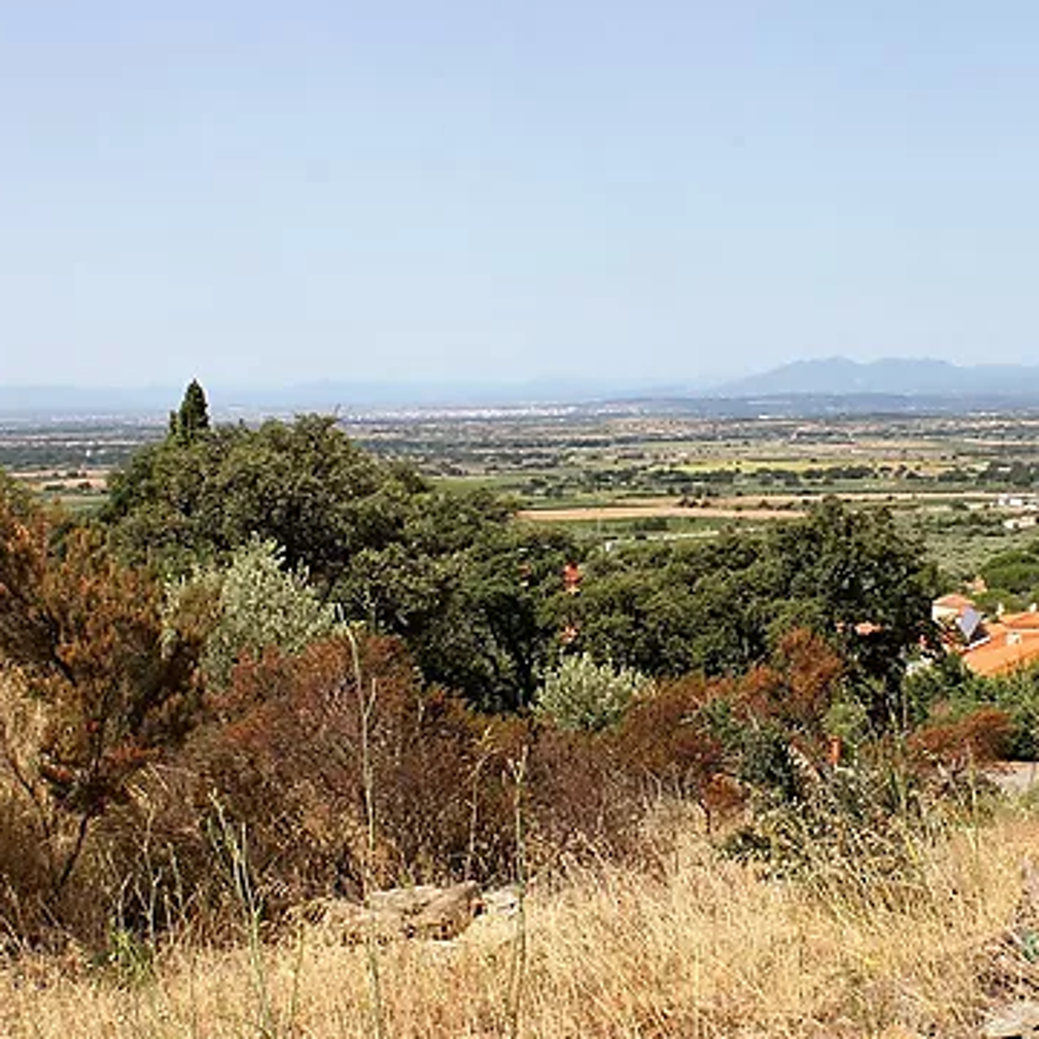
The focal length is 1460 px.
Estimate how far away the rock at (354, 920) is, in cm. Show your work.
Opposite edges: (312, 921), (404, 926)
Real size ≈ 36.2 cm
Size in the image = √((404 - 312)² + (926 - 921)²) = 92 px
Depth = focal length × real size / size in the image = 1460 × 36.2 / 92 = 574.5 cm
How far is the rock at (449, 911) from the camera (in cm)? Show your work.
Opposite edges: (412, 938), (475, 882)
Real size ≈ 36.5 cm
Size in the image = √((475 - 412)² + (938 - 882)²) = 84 px
Depth = focal length × real size / size in the image = 1460 × 36.5 / 84 = 634.4 cm
